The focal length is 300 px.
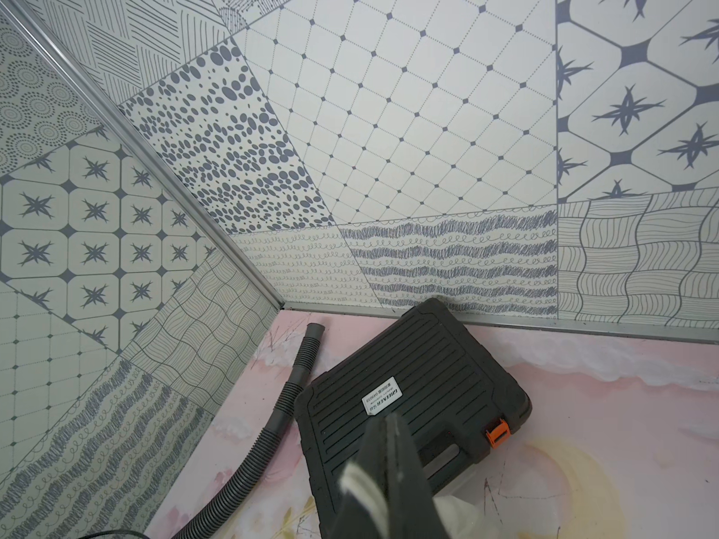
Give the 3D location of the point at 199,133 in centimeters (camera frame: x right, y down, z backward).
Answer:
(-31.6, -25.4, -62.4)

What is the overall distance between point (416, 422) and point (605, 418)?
0.962ft

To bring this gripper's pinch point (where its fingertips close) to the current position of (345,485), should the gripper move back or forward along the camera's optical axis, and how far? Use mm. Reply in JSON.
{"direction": "back", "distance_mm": 26}

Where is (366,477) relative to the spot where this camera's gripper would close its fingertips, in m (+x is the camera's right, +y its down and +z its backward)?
(-0.007, -0.004, 0.026)

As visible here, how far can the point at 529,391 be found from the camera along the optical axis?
1.695 ft

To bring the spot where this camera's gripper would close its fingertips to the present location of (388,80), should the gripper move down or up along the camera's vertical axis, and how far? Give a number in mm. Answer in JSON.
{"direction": "up", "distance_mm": 287}

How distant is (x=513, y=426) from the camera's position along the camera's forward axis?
18.03 inches

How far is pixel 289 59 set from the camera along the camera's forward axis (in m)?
0.44

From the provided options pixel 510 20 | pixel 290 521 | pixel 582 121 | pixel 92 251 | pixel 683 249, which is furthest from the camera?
pixel 92 251

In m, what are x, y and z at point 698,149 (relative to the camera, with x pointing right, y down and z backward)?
(0.391, -0.128, -0.313)

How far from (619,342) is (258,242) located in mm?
822

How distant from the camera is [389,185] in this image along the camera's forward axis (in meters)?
0.52

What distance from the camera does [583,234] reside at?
1.445ft

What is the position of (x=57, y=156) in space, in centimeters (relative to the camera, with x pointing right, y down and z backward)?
(-56.5, -19.9, -61.3)

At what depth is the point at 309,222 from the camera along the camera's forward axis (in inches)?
26.94

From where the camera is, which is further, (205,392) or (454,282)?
(205,392)

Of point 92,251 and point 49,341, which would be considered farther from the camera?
point 92,251

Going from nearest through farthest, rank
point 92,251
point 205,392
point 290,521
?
1. point 290,521
2. point 92,251
3. point 205,392

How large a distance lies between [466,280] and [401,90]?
1.204 ft

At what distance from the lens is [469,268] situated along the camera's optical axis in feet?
1.92

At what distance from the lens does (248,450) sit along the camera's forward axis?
695 millimetres

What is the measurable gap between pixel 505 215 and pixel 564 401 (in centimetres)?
30.8

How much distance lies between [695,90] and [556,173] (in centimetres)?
14.5

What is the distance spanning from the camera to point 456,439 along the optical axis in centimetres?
46.0

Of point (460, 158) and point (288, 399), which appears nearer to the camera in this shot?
point (460, 158)

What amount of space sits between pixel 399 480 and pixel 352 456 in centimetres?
50.1

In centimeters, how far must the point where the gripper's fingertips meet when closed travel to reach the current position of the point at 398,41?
41.2
